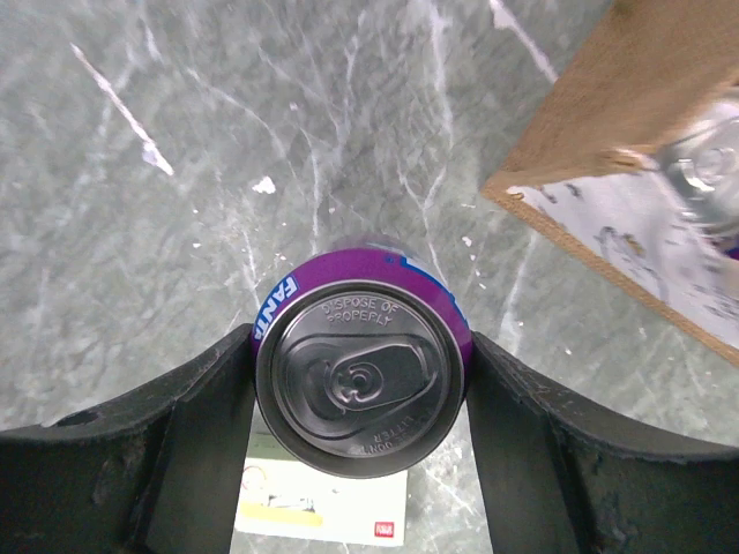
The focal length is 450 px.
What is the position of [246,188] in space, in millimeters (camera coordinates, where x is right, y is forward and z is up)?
(-81, 299, 60)

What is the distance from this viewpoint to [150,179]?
30.4cm

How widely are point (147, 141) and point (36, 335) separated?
0.168 meters

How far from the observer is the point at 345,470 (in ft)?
0.401

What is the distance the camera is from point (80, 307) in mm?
324

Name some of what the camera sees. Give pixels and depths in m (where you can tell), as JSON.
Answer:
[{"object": "canvas bag", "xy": [629, 104]}, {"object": "held purple can", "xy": [360, 398], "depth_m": 0.118}]

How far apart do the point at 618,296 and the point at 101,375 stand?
1.192ft

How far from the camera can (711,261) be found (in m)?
0.130

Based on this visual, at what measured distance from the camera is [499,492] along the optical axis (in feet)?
0.346

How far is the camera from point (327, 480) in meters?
0.285

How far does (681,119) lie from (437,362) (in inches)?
3.75

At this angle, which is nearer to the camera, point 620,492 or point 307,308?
point 620,492

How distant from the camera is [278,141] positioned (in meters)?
0.292

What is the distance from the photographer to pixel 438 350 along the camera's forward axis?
117mm

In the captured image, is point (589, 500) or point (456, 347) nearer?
point (589, 500)

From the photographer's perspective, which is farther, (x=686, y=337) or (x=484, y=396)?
(x=686, y=337)

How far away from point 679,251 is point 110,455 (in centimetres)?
15.7

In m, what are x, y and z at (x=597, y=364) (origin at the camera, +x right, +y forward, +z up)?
(0.149, 0.293, -0.055)
